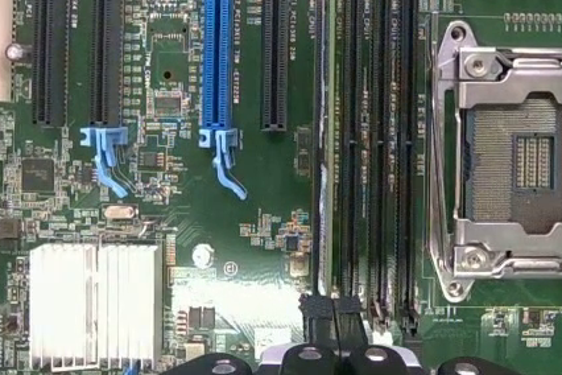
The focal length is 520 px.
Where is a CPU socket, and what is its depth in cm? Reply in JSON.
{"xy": [540, 163], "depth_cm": 19.1}
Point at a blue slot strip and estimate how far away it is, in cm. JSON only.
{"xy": [218, 134], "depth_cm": 18.2}
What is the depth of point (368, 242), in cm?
19.1
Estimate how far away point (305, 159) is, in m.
0.19
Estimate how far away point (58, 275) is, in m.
0.18
